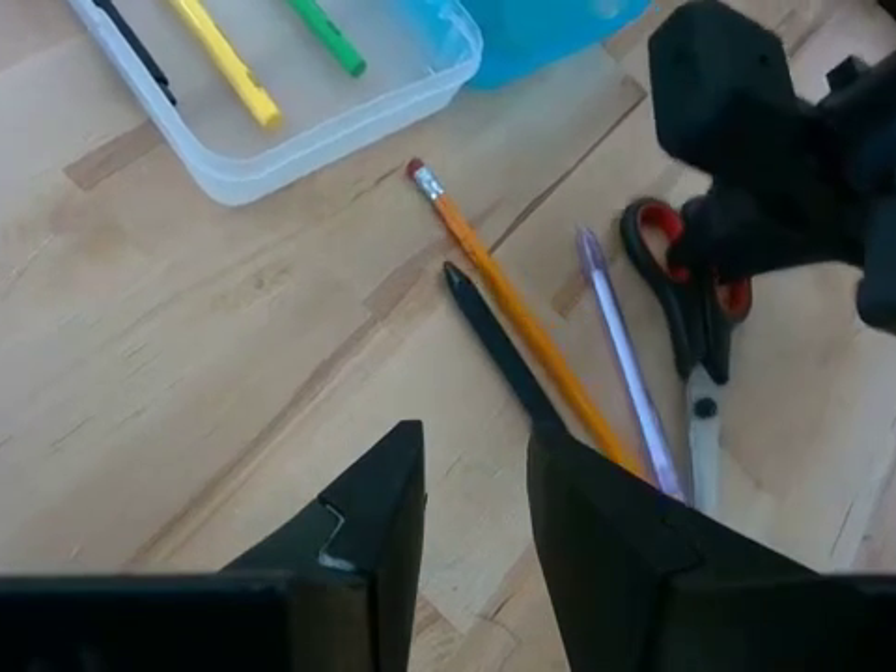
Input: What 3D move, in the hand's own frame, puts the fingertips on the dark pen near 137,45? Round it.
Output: In the end effector's own frame, reaching the dark pen near 137,45 takes a move of 13 centimetres left, 9 centimetres up and 17 centimetres forward.
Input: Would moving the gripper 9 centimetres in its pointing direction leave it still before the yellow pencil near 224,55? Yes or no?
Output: yes
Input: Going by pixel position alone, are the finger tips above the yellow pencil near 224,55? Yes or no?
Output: No.
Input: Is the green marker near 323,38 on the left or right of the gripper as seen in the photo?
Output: Confirmed: left.
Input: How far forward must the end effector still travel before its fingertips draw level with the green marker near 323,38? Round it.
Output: That'd be 21 centimetres.
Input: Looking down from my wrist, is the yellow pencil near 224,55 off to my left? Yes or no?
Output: yes
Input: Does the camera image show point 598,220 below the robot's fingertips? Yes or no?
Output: No.
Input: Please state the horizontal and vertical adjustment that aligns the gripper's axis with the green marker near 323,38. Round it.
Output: The gripper should go 6 centimetres left and 9 centimetres up.
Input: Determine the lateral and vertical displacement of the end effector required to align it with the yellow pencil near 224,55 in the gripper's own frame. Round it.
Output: You'd move 9 centimetres left and 8 centimetres up.
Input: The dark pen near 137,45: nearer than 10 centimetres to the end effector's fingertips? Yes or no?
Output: no
